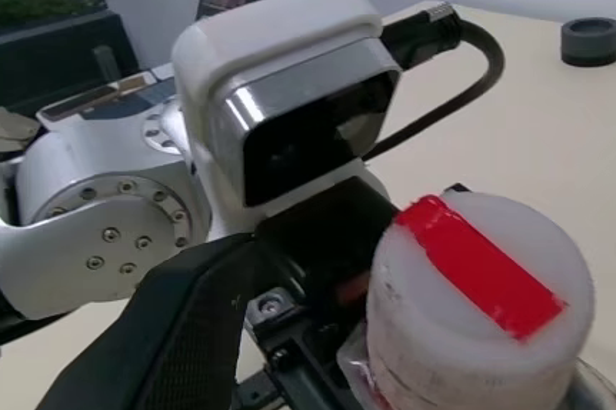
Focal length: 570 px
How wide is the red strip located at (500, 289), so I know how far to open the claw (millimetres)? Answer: 11 millimetres
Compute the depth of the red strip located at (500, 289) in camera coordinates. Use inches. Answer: 4 inches
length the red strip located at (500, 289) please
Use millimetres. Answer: 36 millimetres
